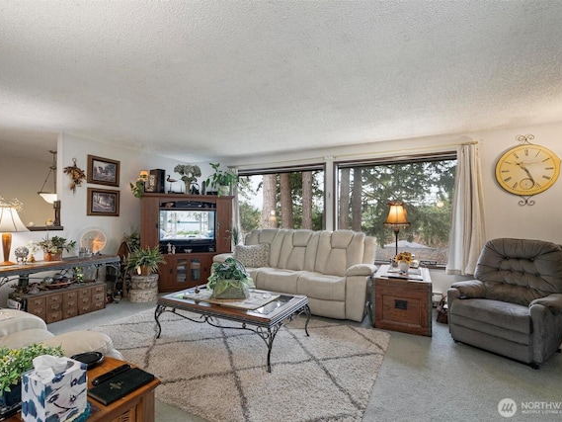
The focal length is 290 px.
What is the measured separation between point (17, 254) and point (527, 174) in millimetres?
6048

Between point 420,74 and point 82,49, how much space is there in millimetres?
2481

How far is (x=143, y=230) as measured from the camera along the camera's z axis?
4.37 metres

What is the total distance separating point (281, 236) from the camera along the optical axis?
4.43 meters

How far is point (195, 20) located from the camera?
5.30 feet

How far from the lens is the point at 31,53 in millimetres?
1915

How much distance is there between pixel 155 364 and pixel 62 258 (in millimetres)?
2320

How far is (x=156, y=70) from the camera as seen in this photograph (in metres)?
2.18

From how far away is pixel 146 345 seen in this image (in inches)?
102

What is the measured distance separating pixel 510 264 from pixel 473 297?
1.90ft

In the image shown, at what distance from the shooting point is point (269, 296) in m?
2.75

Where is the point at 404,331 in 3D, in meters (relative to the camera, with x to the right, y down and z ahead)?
(1.29, 1.26, 3.03)

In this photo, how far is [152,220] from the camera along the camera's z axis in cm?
444

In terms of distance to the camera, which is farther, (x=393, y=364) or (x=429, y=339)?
(x=429, y=339)

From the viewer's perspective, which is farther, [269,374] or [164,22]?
[269,374]

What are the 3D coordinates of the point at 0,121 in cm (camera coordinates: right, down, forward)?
(-330, -106, 325)

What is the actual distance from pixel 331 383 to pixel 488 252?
90.8 inches

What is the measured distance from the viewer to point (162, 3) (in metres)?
1.48

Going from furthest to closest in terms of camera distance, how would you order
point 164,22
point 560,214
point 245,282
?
point 560,214 > point 245,282 > point 164,22

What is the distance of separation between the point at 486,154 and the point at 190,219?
14.6 feet

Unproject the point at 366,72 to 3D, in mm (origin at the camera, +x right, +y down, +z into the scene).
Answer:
(669, -1083, 2254)

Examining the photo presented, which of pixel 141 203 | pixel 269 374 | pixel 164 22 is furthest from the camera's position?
pixel 141 203

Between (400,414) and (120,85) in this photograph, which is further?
(120,85)
